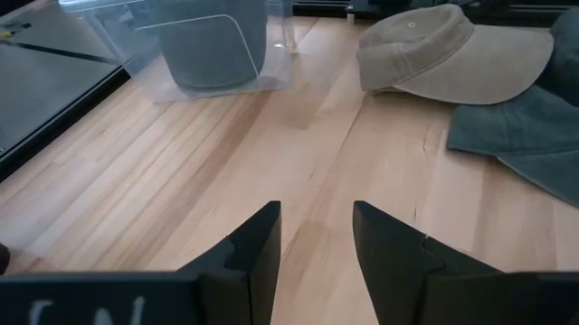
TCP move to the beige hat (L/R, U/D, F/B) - Right by 15.5 centimeters, up by 5.6 centimeters, forward by 23.0 centimeters
